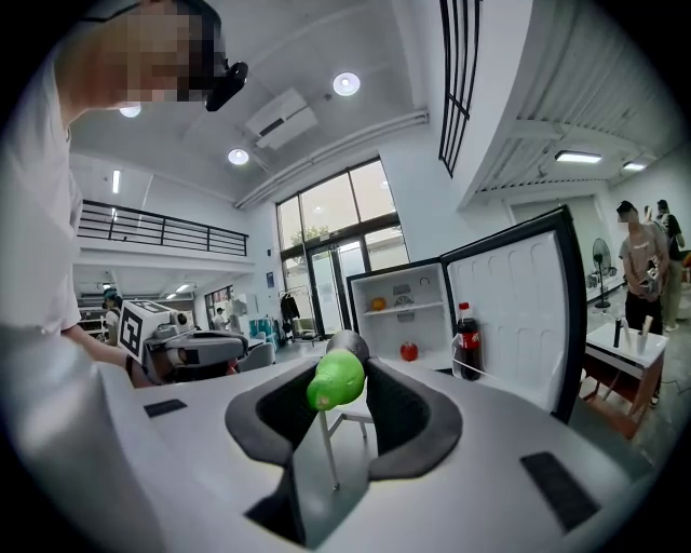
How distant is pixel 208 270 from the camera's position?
12.313 ft

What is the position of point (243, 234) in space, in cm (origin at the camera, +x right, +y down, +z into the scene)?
(-334.9, -136.2, 473.8)

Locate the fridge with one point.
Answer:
(405,313)

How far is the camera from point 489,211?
99.37 inches

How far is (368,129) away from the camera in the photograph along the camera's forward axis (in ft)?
10.18

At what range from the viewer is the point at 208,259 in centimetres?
367.4

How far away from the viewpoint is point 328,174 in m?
4.19

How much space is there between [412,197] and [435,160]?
1081mm

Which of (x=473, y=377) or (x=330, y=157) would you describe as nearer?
(x=473, y=377)

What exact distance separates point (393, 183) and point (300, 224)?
2.76 meters

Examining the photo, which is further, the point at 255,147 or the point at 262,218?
the point at 262,218

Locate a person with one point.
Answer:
(646,269)

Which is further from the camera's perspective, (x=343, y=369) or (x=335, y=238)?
(x=335, y=238)

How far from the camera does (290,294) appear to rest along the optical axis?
4.57 m

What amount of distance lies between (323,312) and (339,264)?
137.4 centimetres

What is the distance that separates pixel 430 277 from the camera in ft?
2.49

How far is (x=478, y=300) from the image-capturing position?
383mm

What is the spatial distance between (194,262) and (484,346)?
5.28 metres

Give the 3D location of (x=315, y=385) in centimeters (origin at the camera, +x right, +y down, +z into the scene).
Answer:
(-1.5, 5.4, 7.2)
